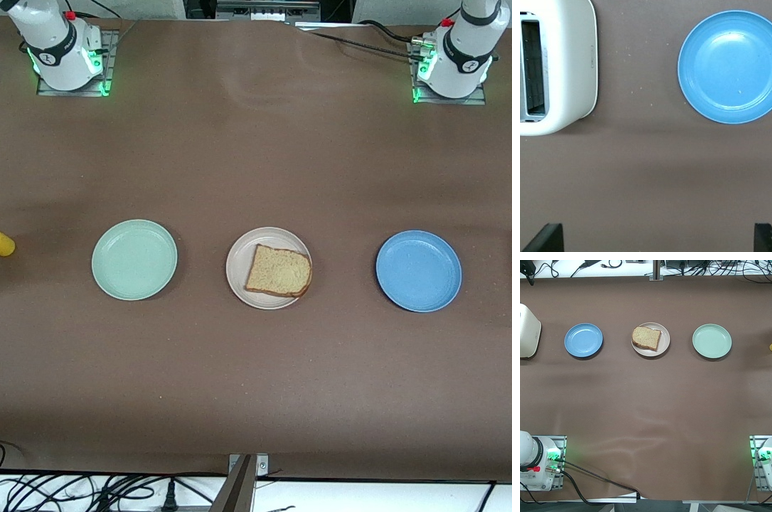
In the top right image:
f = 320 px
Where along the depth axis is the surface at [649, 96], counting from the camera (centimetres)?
60.5 centimetres.
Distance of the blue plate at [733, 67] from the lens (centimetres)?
Somewhere near 56.5 centimetres.
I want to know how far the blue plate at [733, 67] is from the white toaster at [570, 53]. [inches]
About 11.1 inches apart.
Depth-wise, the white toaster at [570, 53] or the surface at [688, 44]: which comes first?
Going with the white toaster at [570, 53].
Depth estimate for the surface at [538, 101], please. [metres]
Maybe 0.510 metres.
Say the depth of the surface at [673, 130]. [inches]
Depth: 24.2 inches.
